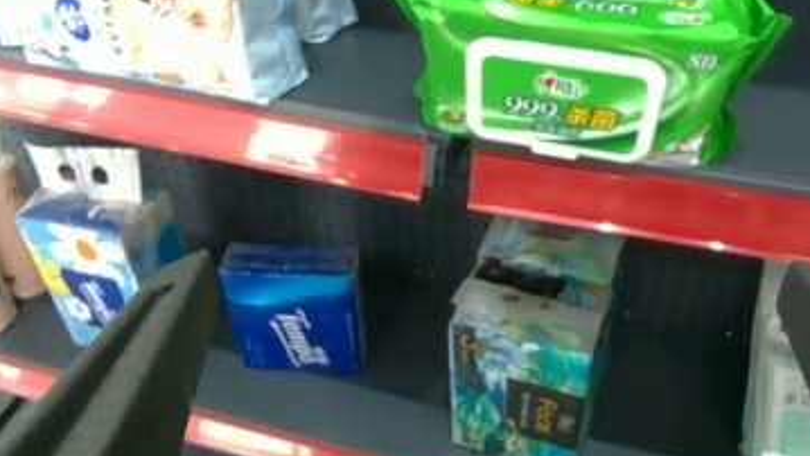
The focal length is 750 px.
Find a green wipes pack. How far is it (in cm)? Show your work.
Pixel: (592, 66)
Edges: (427, 53), (748, 78)
Apparent size = √((748 - 427)² + (78 - 53)²) = 322 px
Physical size ≈ 18.5 cm
Depth = focal length × physical size / apparent size = 750 × 18.5 / 322 = 43.1 cm
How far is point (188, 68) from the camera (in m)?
0.516
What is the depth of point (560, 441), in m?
0.718
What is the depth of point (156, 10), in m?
0.494
